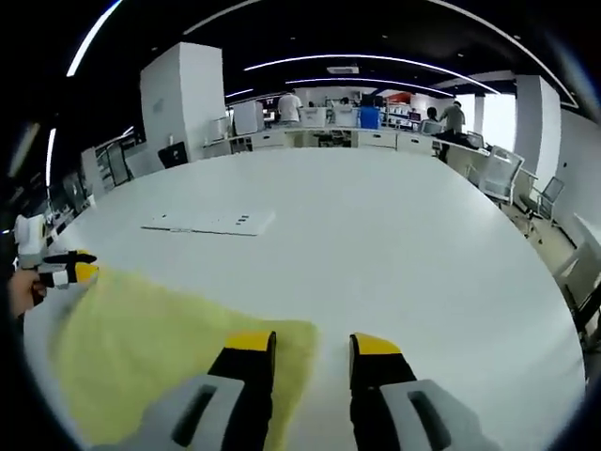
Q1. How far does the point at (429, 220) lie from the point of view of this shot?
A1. Roughly 0.249 m from the viewpoint.

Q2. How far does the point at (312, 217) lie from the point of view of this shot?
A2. Roughly 0.271 m from the viewpoint.

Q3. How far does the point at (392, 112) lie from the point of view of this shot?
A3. Roughly 4.411 m from the viewpoint.

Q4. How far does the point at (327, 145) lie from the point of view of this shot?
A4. Roughly 3.940 m from the viewpoint.

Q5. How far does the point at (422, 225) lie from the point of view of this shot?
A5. Roughly 0.240 m from the viewpoint.

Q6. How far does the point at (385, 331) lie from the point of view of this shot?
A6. Roughly 0.128 m from the viewpoint.

